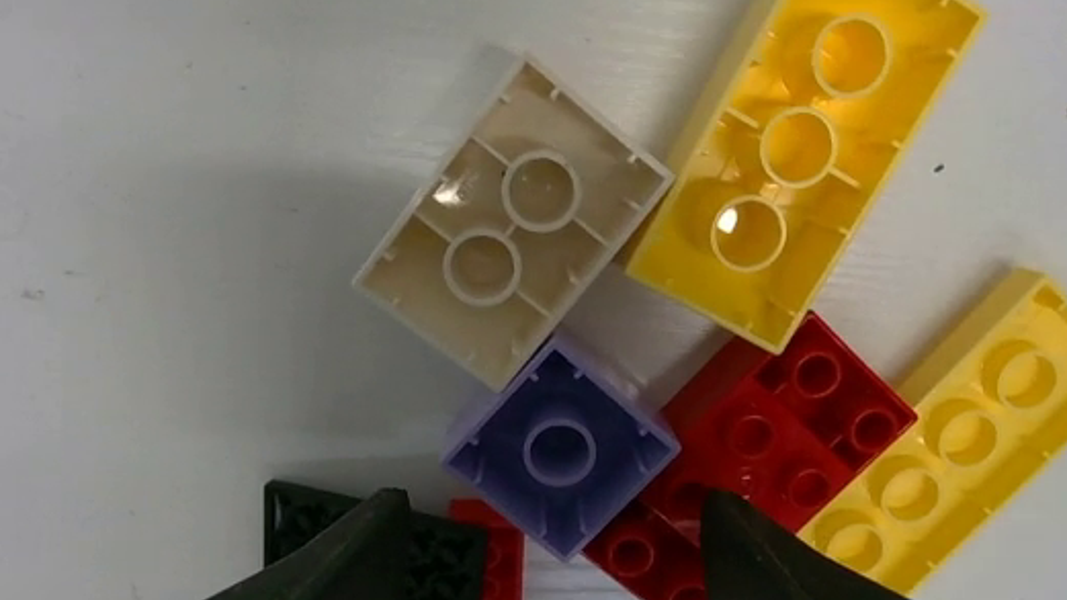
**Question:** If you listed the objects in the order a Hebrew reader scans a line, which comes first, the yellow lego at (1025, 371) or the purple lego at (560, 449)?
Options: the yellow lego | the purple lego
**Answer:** the yellow lego

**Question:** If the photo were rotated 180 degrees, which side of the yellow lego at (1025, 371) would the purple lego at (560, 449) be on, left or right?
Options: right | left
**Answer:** right

